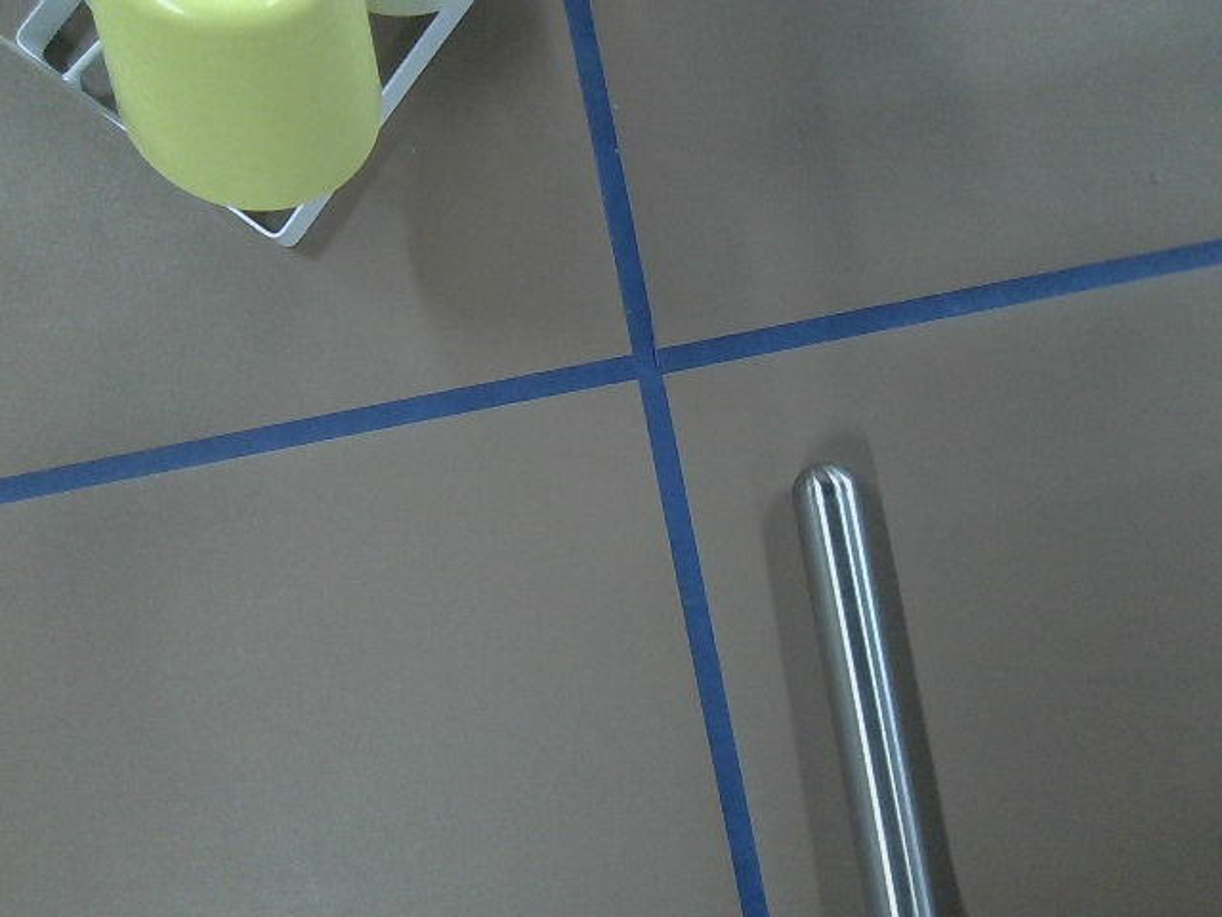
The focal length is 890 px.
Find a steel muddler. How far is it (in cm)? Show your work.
Pixel: (869, 705)
Endpoints: (832, 698), (894, 687)
Size in the image = √((894 − 832)² + (698 − 687)²) = 63 px
Real size ≈ 2.3 cm
Depth = focal length × real size / size in the image = 890 × 2.3 / 63 = 32.5 cm
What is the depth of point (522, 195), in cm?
34.5
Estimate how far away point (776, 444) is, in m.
0.34
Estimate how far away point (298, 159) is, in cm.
24.6
